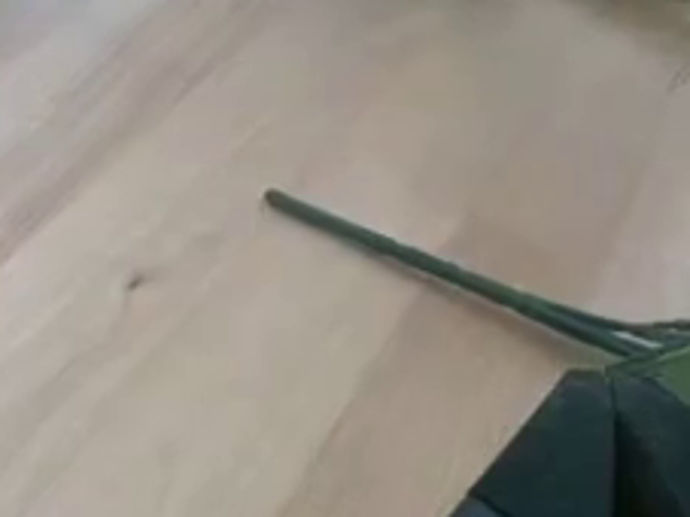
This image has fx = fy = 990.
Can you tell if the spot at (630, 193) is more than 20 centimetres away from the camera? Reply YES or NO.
YES

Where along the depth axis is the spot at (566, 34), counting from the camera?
about 37.6 centimetres

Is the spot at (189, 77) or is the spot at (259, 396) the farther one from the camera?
the spot at (189, 77)

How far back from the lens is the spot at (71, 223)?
about 27.6 centimetres

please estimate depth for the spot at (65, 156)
about 29.0 centimetres

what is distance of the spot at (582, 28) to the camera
about 38.1 centimetres

